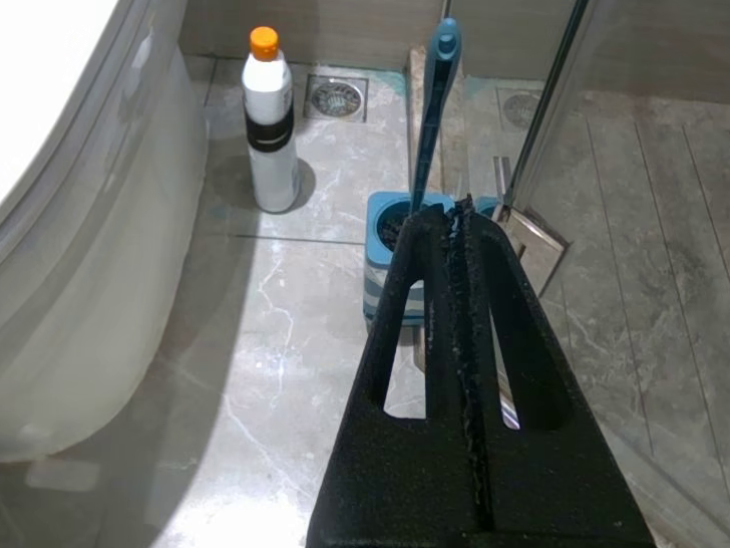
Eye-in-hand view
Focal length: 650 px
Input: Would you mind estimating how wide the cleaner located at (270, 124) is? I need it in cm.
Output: 5.6 cm
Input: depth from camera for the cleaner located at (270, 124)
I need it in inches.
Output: 29.8 in
